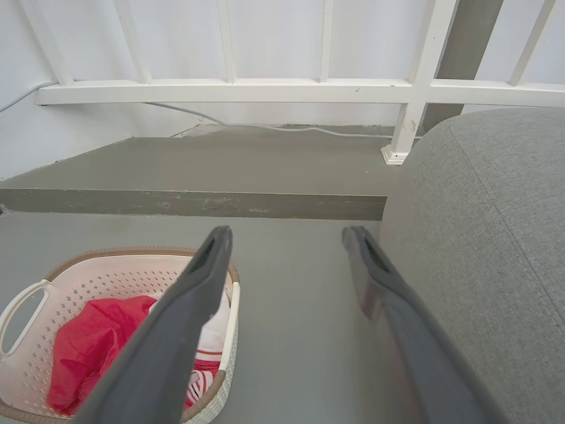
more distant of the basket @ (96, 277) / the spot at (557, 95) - the spot at (557, 95)
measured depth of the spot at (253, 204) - 25.1in
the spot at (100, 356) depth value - 14.8in
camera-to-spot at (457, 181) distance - 10.8in
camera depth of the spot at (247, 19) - 28.8in
